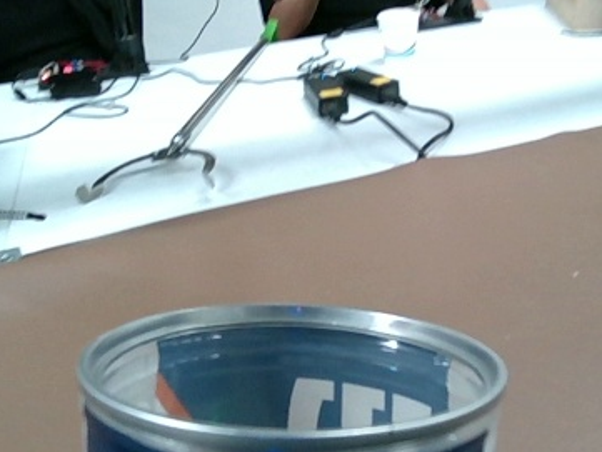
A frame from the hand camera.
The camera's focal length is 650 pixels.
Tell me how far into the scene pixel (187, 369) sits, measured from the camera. approximately 5.8 inches
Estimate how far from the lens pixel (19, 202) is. approximately 30.8 inches
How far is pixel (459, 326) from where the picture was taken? approximately 19.0 inches
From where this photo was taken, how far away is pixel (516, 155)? approximately 28.8 inches
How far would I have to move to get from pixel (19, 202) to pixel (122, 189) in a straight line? approximately 4.8 inches
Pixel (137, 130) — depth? approximately 37.3 inches
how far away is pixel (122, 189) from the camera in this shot approximately 30.6 inches
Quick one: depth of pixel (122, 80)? approximately 46.7 inches
